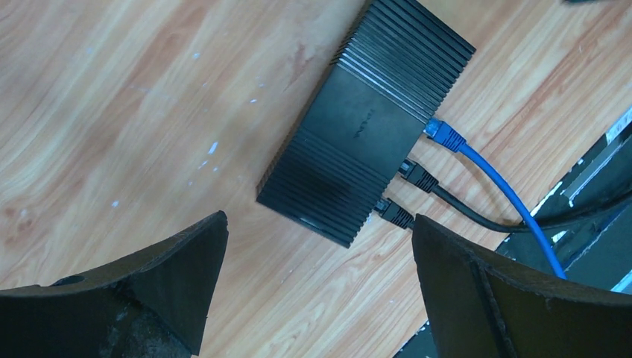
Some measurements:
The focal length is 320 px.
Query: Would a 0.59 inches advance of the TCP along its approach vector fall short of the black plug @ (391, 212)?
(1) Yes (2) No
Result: (1) Yes
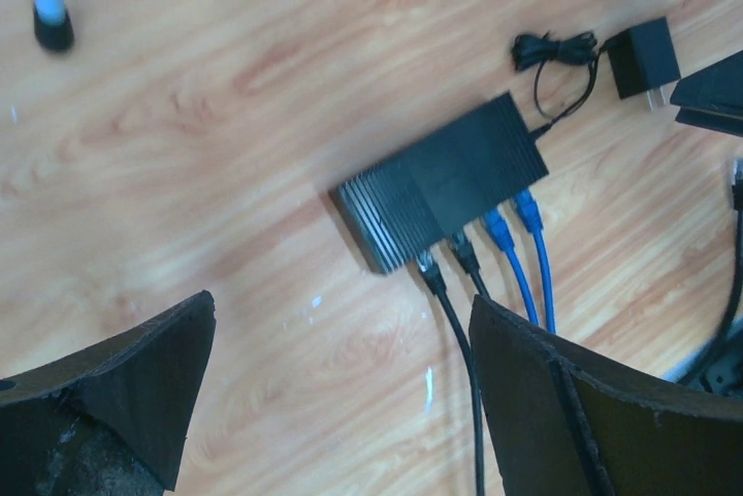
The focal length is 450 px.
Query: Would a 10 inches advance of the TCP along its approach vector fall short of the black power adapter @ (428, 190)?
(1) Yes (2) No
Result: (2) No
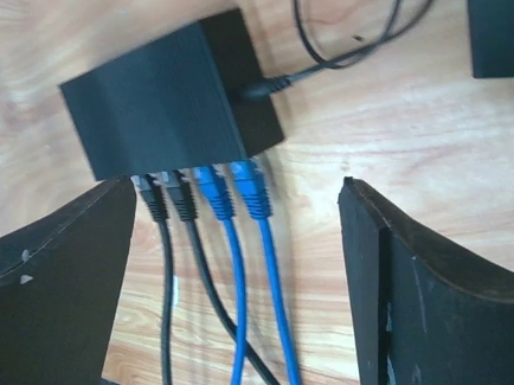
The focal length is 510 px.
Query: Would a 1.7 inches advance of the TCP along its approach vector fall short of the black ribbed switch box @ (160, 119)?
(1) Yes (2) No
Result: (1) Yes
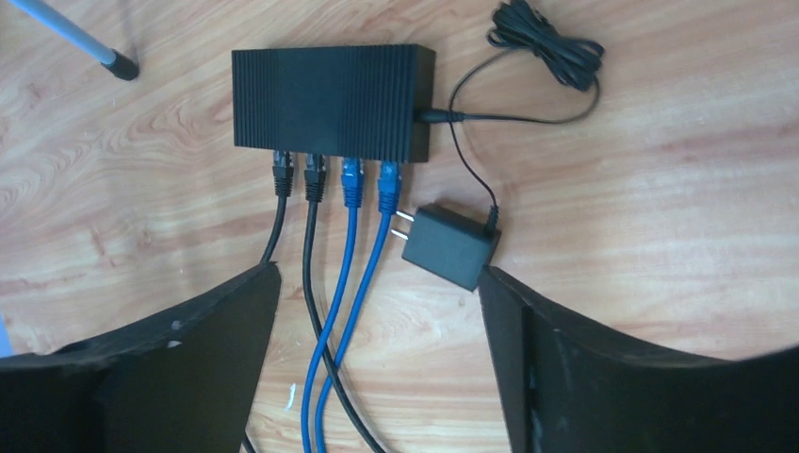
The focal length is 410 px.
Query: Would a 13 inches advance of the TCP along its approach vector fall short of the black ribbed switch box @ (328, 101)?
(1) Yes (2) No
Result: (2) No
